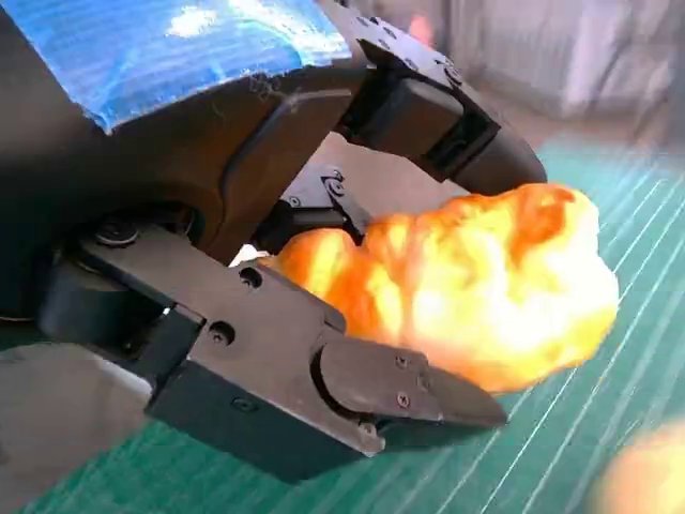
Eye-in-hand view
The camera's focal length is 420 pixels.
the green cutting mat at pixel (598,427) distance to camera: 15.4 cm
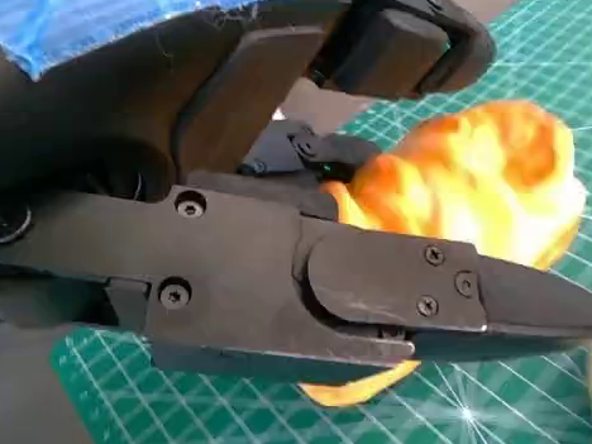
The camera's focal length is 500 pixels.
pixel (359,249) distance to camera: 7.8 cm
